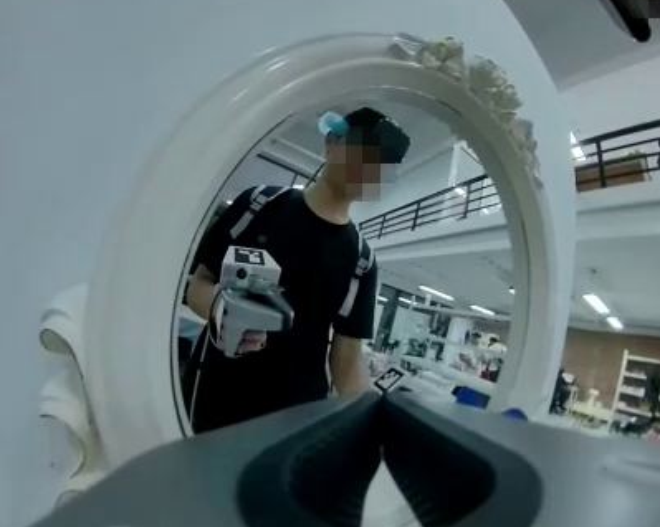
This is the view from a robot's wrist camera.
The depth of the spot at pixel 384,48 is 20.2 centimeters.
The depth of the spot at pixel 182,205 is 15.3 centimeters.
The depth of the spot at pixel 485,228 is 269.5 centimeters.
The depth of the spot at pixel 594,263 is 213.2 centimeters.
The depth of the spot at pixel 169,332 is 15.7 centimeters.
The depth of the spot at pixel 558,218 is 40.9 centimeters.
